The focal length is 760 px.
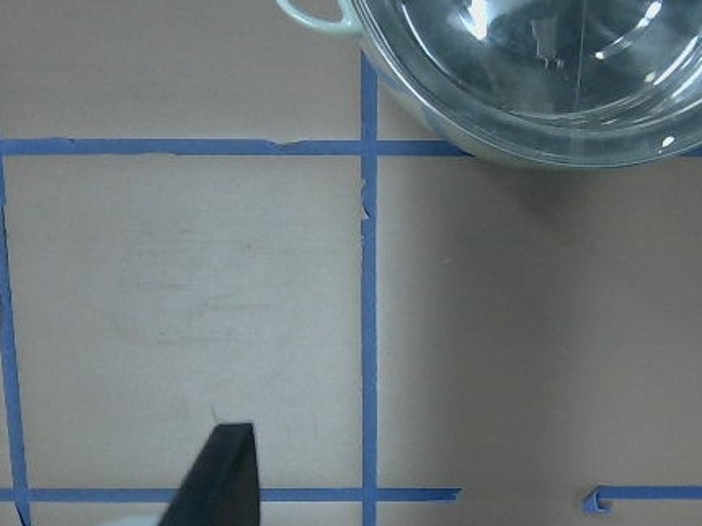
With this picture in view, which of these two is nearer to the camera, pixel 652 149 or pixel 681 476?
pixel 652 149

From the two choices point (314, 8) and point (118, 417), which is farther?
point (118, 417)

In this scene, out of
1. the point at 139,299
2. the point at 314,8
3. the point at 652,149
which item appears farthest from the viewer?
the point at 139,299

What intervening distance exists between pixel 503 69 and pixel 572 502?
298 millimetres

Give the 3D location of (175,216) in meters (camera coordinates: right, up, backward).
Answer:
(-0.113, 0.030, -0.508)

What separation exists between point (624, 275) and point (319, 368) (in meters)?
0.212

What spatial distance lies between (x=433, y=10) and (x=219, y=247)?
0.203 m

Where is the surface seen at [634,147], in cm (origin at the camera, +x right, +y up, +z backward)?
(13.2, 5.4, -34.4)

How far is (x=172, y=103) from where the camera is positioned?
496 mm

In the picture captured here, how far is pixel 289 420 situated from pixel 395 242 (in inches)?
5.58

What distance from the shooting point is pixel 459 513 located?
1.727 feet

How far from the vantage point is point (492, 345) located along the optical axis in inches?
19.87

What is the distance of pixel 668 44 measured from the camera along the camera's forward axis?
0.412 metres

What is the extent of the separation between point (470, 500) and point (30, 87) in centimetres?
39.6

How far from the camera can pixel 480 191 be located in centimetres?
48.8

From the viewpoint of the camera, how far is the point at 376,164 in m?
0.492

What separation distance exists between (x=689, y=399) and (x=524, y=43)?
0.866ft

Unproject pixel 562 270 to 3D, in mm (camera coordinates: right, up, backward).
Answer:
(139, -5, -492)

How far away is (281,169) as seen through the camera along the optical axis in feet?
1.632

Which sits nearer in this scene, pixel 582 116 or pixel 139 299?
pixel 582 116

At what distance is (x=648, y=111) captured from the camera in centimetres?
37.4

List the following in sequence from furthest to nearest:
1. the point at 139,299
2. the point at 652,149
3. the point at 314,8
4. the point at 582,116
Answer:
the point at 139,299, the point at 314,8, the point at 582,116, the point at 652,149

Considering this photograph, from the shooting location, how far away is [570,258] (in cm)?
49.0
